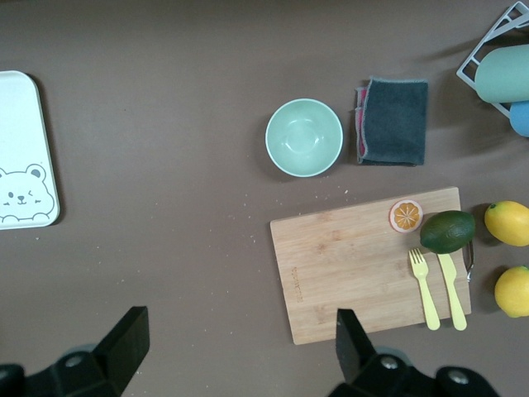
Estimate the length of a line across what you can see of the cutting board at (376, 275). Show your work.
Physical size ≈ 23.9 cm
Edge pixels: (363, 203), (387, 329)
Size in pixels = sqrt((387 - 363)^2 + (329 - 203)^2) = 128 px
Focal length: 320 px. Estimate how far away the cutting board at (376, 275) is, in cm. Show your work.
Distance = focal length * physical size / size in pixels = 320 * 23.9 / 128 = 59.8 cm
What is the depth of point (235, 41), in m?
0.53
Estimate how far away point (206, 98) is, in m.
0.54
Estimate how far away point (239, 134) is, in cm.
54.8
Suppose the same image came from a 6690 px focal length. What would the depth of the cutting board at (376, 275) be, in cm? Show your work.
Distance = focal length * physical size / size in pixels = 6690 * 23.9 / 128 = 1249.1 cm
